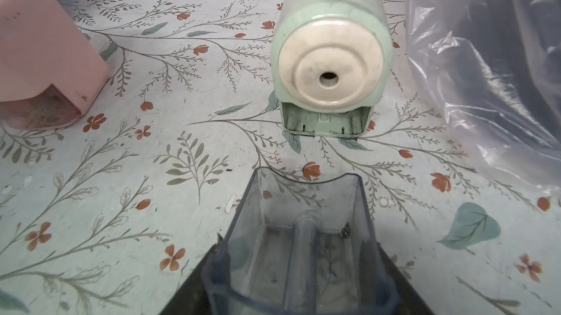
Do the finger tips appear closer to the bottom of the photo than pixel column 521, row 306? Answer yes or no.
No
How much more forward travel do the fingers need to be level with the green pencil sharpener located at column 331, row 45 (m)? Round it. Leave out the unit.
0.04
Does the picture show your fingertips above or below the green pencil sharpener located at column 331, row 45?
Below
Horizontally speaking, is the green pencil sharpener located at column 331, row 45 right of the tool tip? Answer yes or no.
Yes
